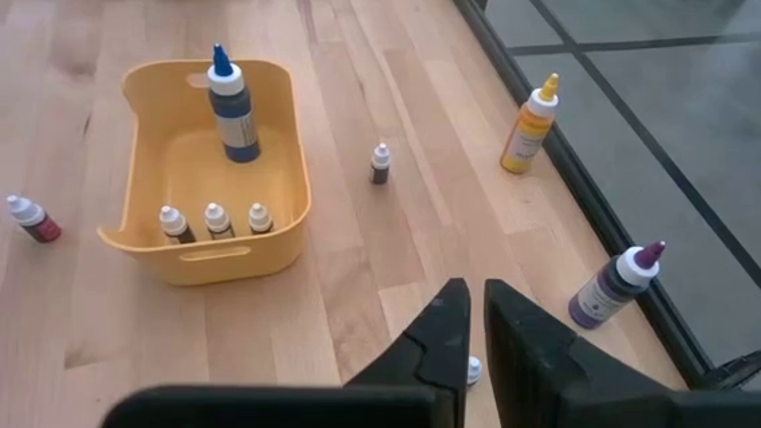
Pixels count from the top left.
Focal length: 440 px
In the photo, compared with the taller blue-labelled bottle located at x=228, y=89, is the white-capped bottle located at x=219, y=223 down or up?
down
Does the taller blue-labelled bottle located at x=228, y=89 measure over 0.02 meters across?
yes
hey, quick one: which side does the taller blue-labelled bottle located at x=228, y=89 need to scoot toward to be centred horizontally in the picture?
right
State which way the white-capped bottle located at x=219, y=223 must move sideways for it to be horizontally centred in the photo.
right
